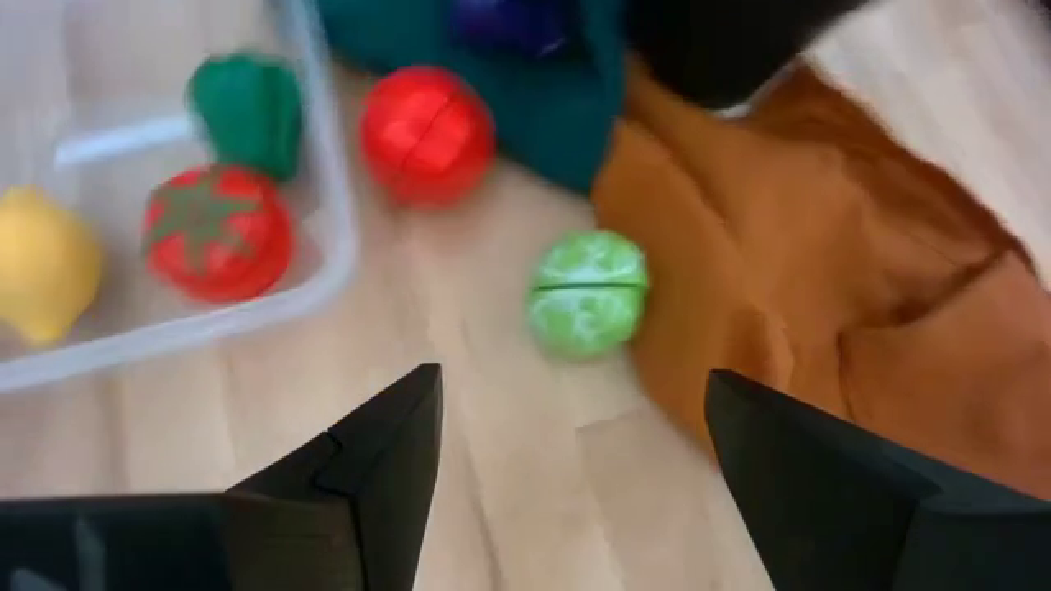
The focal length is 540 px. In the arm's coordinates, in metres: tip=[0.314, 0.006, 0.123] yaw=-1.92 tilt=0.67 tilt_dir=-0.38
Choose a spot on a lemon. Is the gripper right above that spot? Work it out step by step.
Lemon: at (41, 265)
Where the gripper would land: (540, 432)
Error right in the picture ~ -0.193 m
Error up in the picture ~ 0.059 m
Picture right, in the arm's axes = (cos(yaw), sin(yaw)) = (cos(-1.92), sin(-1.92)) = (-0.342, -0.940)
Picture up, in the arm's axes = (-sin(yaw), cos(yaw)) = (0.940, -0.342)
Move = error right * picture right + error up * picture up = -0.193 * (-0.342, -0.940) + 0.059 * (0.940, -0.342) = (0.121, 0.161) m
New position = tip + move = (0.314, 0.006) + (0.121, 0.161) = (0.435, 0.167) m
Length of the move = sqrt(0.121**2 + 0.161**2) = 0.201 m
Lined up (within 0.02 m)? 0.201 >= 0.02, so no
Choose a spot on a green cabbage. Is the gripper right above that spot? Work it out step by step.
Green cabbage: at (590, 293)
Where the gripper would land: (540, 432)
Error right in the picture ~ 0.017 m
Error up in the picture ~ 0.049 m
Picture right, in the arm's axes = (cos(yaw), sin(yaw)) = (cos(-1.92), sin(-1.92)) = (-0.342, -0.940)
Picture up, in the arm's axes = (-sin(yaw), cos(yaw)) = (0.940, -0.342)
Move = error right * picture right + error up * picture up = 0.017 * (-0.342, -0.940) + 0.049 * (0.940, -0.342) = (0.040, -0.033) m
New position = tip + move = (0.314, 0.006) + (0.040, -0.033) = (0.354, -0.027) m
Length of the move = sqrt(0.040**2 + (-0.033)**2) = 0.052 m
Lined up (within 0.02 m)? 0.052 >= 0.02, so no
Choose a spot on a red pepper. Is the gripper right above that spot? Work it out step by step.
Red pepper: at (429, 132)
Where the gripper would land: (540, 432)
Error right in the picture ~ -0.045 m
Error up in the picture ~ 0.110 m
Picture right, in the arm's axes = (cos(yaw), sin(yaw)) = (cos(-1.92), sin(-1.92)) = (-0.342, -0.940)
Picture up, in the arm's axes = (-sin(yaw), cos(yaw)) = (0.940, -0.342)
Move = error right * picture right + error up * picture up = -0.045 * (-0.342, -0.940) + 0.110 * (0.940, -0.342) = (0.119, 0.005) m
New position = tip + move = (0.314, 0.006) + (0.119, 0.005) = (0.433, 0.011) m
Length of the move = sqrt(0.119**2 + 0.005**2) = 0.119 m
Lined up (within 0.02 m)? 0.119 >= 0.02, so no
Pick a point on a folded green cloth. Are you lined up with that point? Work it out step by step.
Folded green cloth: at (542, 99)
Where the gripper would land: (540, 432)
Error right in the picture ~ 0.000 m
Error up in the picture ~ 0.138 m
Picture right, in the arm's axes = (cos(yaw), sin(yaw)) = (cos(-1.92), sin(-1.92)) = (-0.342, -0.940)
Picture up, in the arm's axes = (-sin(yaw), cos(yaw)) = (0.940, -0.342)
Move = error right * picture right + error up * picture up = 0.000 * (-0.342, -0.940) + 0.138 * (0.940, -0.342) = (0.130, -0.047) m
New position = tip + move = (0.314, 0.006) + (0.130, -0.047) = (0.444, -0.041) m
Length of the move = sqrt(0.130**2 + (-0.047)**2) = 0.138 m
Lined up (within 0.02 m)? 0.138 >= 0.02, so no
